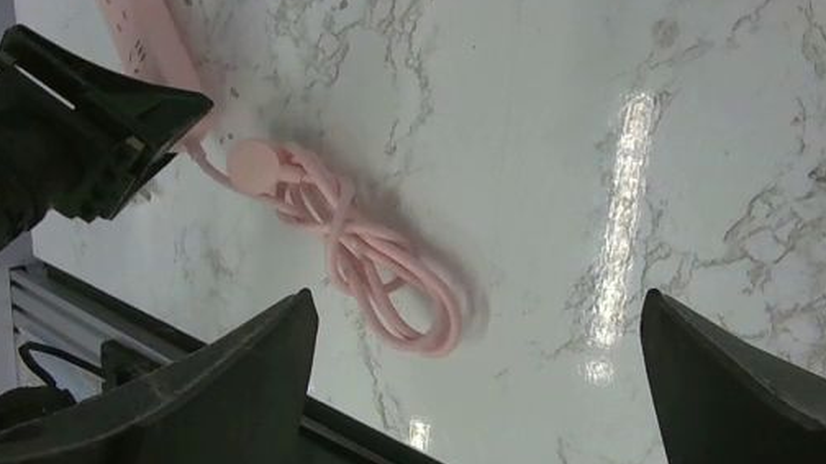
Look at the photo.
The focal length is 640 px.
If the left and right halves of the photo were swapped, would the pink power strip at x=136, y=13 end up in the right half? Yes.
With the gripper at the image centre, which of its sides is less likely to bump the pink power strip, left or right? Right.
